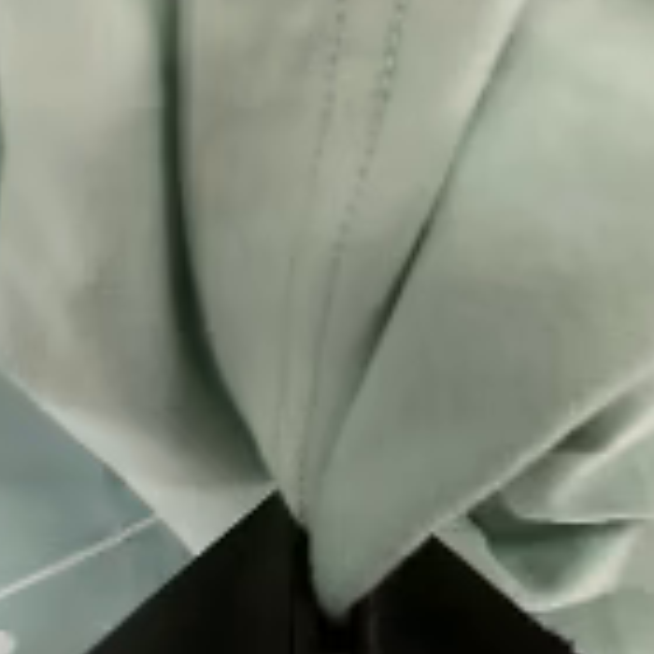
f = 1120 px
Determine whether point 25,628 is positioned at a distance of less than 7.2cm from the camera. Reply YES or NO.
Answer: NO
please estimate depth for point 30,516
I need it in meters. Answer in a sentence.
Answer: Relative to the camera, point 30,516 sits at a depth of 0.168m.
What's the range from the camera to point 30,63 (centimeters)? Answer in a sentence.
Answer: The estimated depth of point 30,63 from the camera is 12.7cm.
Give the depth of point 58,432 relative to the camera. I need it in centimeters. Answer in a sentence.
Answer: The range from the camera to point 58,432 is 16.5cm.
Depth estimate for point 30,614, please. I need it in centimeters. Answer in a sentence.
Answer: Point 30,614 lies at roughly 17.7cm from the camera.
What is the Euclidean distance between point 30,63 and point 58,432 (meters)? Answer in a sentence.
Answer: Measured point to point, point 30,63 and point 58,432 are 0.059m apart.
